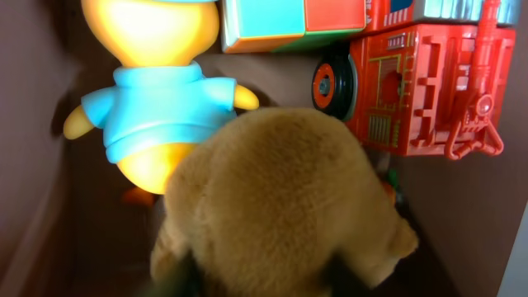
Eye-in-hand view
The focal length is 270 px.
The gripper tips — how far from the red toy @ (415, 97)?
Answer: The straight-line distance between the gripper tips and the red toy @ (415, 97) is 0.076 m.
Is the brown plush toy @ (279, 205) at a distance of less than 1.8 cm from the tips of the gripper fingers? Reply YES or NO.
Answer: NO.
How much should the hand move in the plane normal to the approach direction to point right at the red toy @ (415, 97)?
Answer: The in-plane displacement from the gripper axis to the red toy @ (415, 97) amounts to 0.055 m to the right and 0.047 m up.
